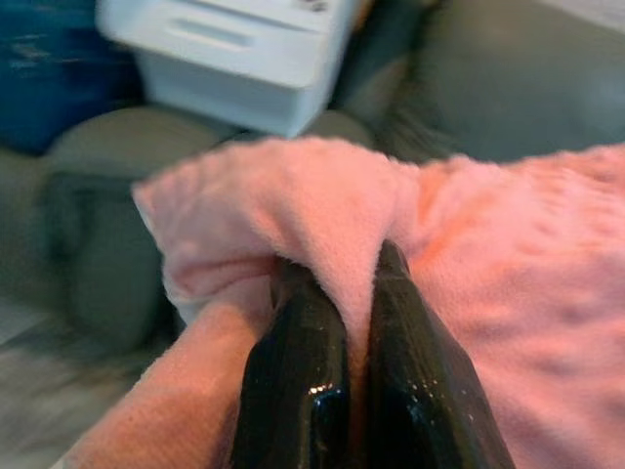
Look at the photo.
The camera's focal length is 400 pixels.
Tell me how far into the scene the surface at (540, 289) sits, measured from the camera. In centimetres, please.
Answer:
It's about 9.7 cm away.
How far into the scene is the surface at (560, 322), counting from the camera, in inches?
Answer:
About 3.7 in.
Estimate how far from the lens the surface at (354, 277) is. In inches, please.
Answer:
About 2.7 in.
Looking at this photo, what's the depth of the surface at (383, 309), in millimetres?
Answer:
67 mm.
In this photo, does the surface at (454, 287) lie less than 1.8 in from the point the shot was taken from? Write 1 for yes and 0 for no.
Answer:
0
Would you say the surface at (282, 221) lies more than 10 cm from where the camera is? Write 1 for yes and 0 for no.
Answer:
0
